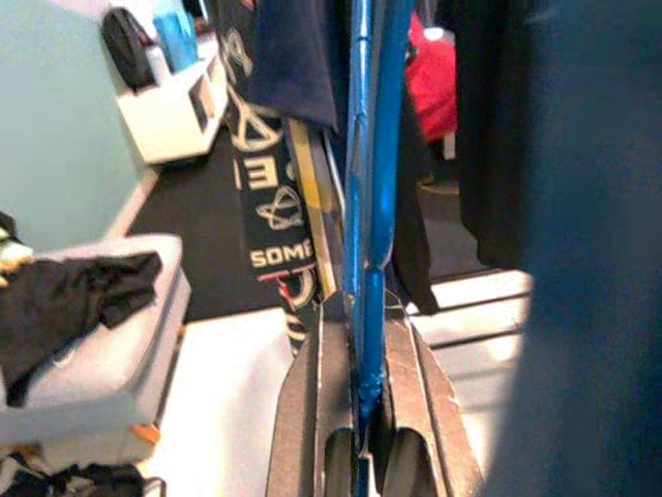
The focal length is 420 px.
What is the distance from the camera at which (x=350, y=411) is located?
0.222ft

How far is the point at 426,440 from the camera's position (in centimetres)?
6.8

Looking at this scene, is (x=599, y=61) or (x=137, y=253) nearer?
(x=599, y=61)

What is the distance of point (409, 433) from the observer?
6.8 centimetres

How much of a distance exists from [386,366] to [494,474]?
0.031 m

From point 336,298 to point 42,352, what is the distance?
37.45 inches

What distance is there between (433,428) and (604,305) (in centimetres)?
3.5

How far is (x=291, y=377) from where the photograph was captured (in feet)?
0.241

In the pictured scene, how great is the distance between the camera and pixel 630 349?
61 millimetres

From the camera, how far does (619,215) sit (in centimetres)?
7.0

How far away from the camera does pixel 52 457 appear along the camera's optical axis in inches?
39.84

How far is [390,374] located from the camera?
0.239 ft

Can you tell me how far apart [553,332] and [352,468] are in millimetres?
46

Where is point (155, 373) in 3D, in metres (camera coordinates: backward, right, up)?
(-0.965, -0.408, -0.287)

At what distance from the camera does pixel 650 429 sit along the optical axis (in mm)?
65

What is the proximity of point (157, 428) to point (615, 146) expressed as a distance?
1186mm

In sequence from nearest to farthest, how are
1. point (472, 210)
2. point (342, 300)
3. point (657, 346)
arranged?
point (657, 346)
point (342, 300)
point (472, 210)

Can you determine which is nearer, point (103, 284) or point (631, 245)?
point (631, 245)

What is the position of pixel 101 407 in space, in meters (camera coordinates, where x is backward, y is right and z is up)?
(-0.822, -0.455, -0.313)

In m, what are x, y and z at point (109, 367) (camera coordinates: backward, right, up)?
(-0.841, -0.450, -0.238)

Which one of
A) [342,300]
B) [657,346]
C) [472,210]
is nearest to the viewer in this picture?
[657,346]

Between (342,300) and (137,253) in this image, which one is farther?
(137,253)

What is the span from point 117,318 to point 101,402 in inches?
6.73
